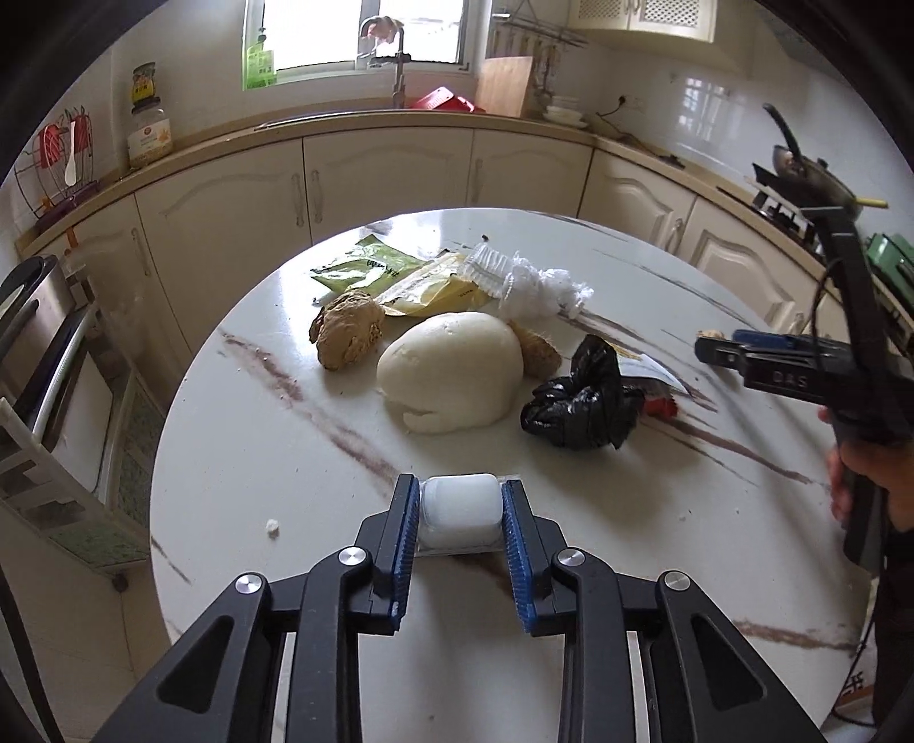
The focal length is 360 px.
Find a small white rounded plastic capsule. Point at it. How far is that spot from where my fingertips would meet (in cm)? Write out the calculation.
Where the fingertips would meet: pixel (459, 490), depth ≈ 13.1 cm
Small white rounded plastic capsule: pixel (460, 506), depth ≈ 11.3 cm
Ahead = object depth − fingertip depth = 11.3 − 13.1 = -1.8 cm
Right of the fingertips ≈ 0.0 cm
Down from the fingertips ≈ 0.1 cm
Total distance = √(ahead² + right² + down²) = √((-1.8)² + 0.0² + 0.1²) = 1.8 cm
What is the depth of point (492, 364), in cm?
15.6
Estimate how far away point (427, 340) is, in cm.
15.1
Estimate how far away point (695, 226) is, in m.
0.69
